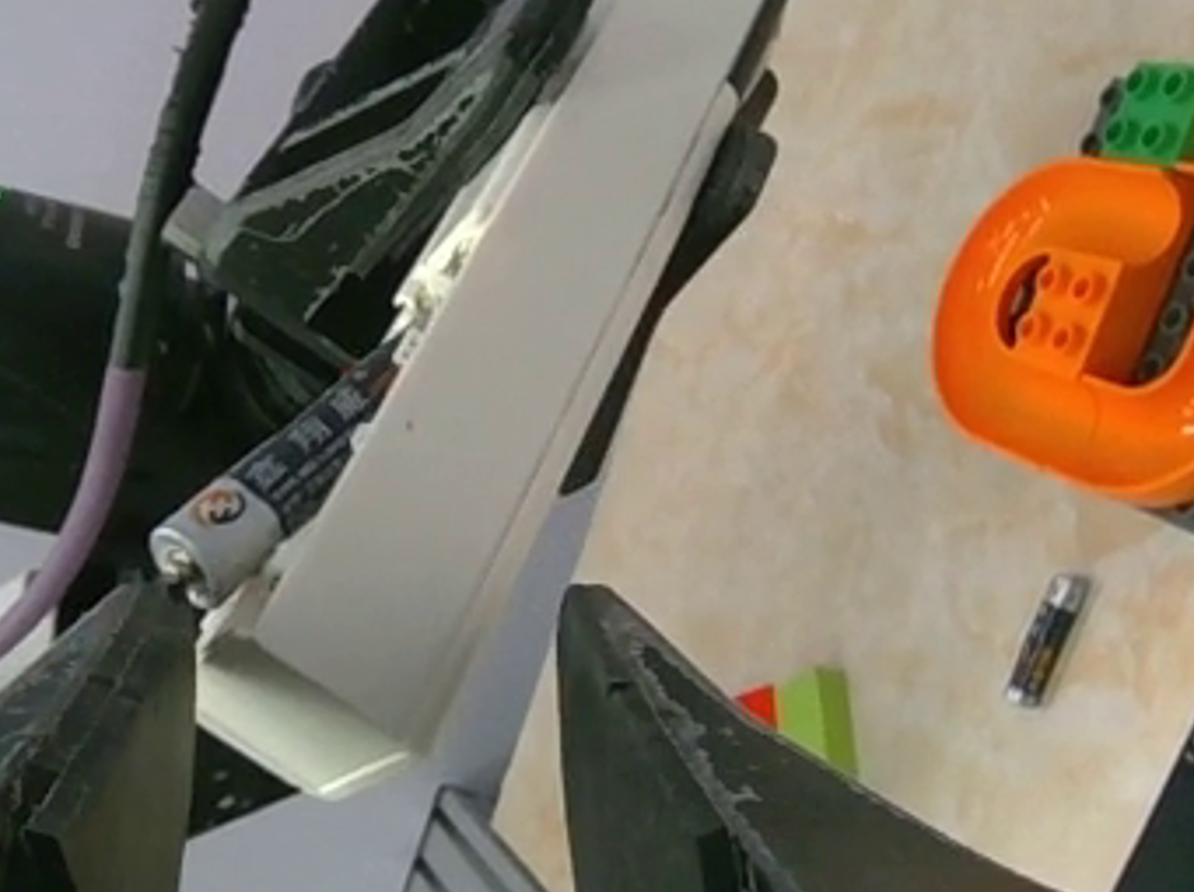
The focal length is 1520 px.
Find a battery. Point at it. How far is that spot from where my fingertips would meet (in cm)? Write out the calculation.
Where the fingertips would meet: at (366, 614), depth ≈ 14.9 cm
Battery: at (1059, 606), depth ≈ 46.1 cm
Ahead = object depth - fingertip depth = 46.1 - 14.9 = 31.2 cm
Right of the fingertips ≈ 20.3 cm
Down from the fingertips ≈ 4.1 cm
Distance = √(ahead² + right² + down²) = √(31.2² + 20.3² + 4.1²) = 37.4 cm
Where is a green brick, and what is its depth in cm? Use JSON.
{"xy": [1164, 131], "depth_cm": 44.2}
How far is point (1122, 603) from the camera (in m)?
0.448
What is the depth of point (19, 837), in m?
0.088
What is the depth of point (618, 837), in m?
0.113
